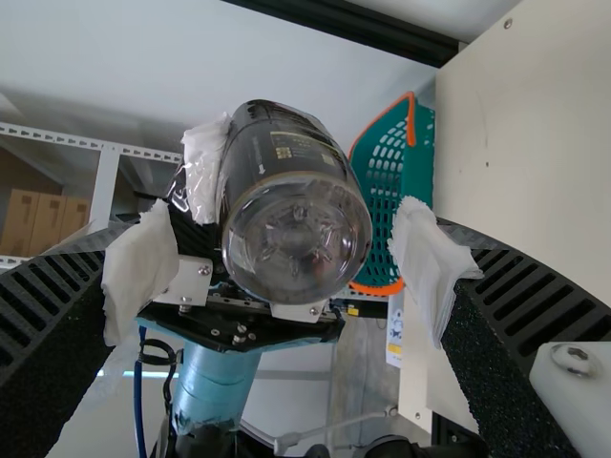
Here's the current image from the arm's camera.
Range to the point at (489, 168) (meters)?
0.546 m
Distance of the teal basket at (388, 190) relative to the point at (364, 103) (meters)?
0.226 m
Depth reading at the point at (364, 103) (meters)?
0.931 m
